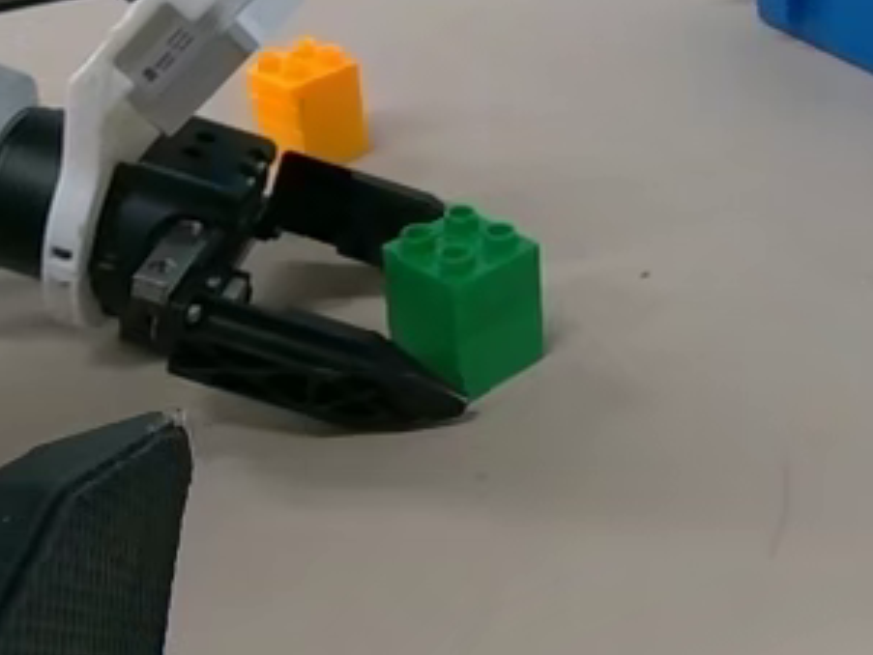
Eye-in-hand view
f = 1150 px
Let me know whether the green cube located at column 462, row 273 exceeds 0.79 inches in width. Yes or no? -> yes
Farther one, the green cube located at column 462, row 273 or the yellow-orange cube located at column 305, row 85? -> yellow-orange cube
